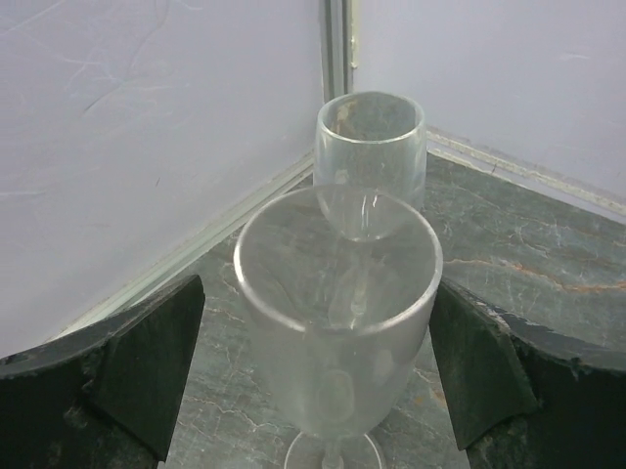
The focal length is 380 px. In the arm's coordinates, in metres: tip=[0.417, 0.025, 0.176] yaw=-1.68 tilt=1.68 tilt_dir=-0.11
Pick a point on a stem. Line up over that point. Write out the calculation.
Stem: at (331, 449)
Going straight down, the gripper lands at: (323, 430)
Gap right in the picture ≈ 0.005 m
Gap up in the picture ≈ -0.014 m
Picture right, in the arm's axes = (cos(yaw), sin(yaw)) = (cos(-1.68), sin(-1.68)) = (-0.109, -0.994)
Picture up, in the arm's axes = (-sin(yaw), cos(yaw)) = (0.994, -0.109)
Move = gap right * picture right + gap up * picture up = 0.005 * (-0.109, -0.994) + (-0.014) * (0.994, -0.109) = (-0.014, -0.003) m
New position = tip + move = (0.417, 0.025) + (-0.014, -0.003) = (0.403, 0.022) m
Distance to move = sqrt((-0.014)^2 + (-0.003)^2) = 0.014 m
Already lined up (within 0.02 m)? 0.014 < 0.02, so yes
